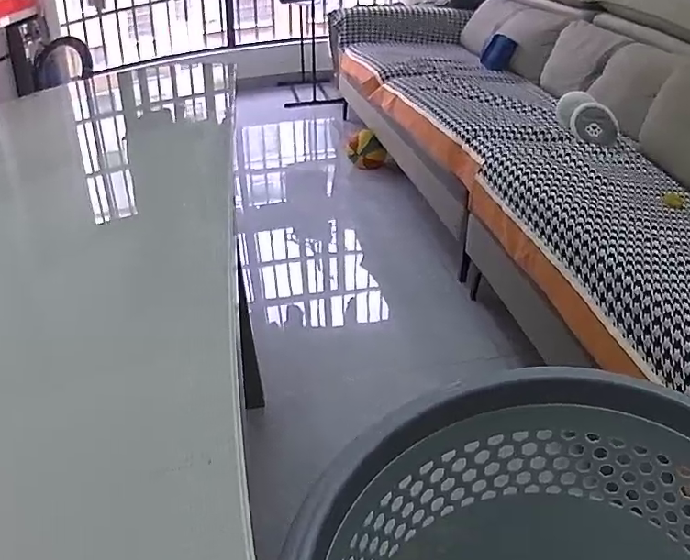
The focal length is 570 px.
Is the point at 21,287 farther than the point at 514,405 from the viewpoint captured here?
Yes

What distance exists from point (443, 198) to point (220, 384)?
55.07 inches

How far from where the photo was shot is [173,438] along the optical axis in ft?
0.713

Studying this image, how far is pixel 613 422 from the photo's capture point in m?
0.270

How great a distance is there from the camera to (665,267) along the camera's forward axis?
2.764 feet

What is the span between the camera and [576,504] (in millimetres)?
295

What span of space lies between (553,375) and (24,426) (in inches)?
10.25

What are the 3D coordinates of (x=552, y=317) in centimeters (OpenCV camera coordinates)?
(39.5, 6.2, 102.6)

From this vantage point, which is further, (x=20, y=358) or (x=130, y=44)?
(x=130, y=44)

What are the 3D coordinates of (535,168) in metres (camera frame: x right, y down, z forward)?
(0.390, -0.250, 1.131)

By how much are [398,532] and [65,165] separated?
0.460 m

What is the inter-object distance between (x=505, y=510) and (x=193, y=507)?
198 millimetres

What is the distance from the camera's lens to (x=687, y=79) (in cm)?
124.4

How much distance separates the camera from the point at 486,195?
1.183 m

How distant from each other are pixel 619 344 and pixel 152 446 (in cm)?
74.6

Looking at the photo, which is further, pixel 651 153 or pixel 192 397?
pixel 651 153

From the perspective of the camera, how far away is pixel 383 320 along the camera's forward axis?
1.461 meters

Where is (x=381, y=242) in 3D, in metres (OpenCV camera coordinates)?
(0.113, -0.121, 1.792)

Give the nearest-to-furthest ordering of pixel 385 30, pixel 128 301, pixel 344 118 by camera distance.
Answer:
pixel 128 301
pixel 385 30
pixel 344 118

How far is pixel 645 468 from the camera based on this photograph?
10.56 inches

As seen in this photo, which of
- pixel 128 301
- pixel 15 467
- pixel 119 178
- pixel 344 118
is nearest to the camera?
pixel 15 467

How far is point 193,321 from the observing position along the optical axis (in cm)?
28.2

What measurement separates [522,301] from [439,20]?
187.8 centimetres
